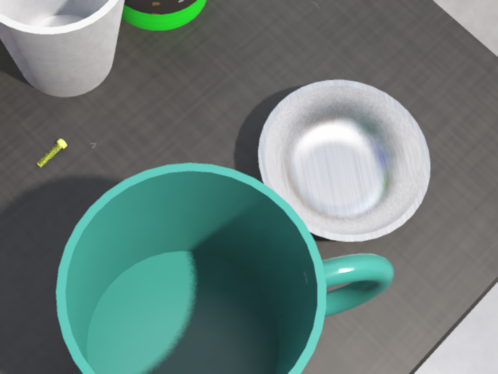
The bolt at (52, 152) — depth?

~41.2 centimeters.

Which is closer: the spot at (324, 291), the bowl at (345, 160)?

The spot at (324, 291).

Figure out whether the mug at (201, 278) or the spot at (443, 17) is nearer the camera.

The mug at (201, 278).

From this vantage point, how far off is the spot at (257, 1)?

~45.6 centimeters.

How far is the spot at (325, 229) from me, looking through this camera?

~39.9 centimeters.

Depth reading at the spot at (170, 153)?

~42.1 centimeters.

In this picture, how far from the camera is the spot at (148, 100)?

~43.0 centimeters.

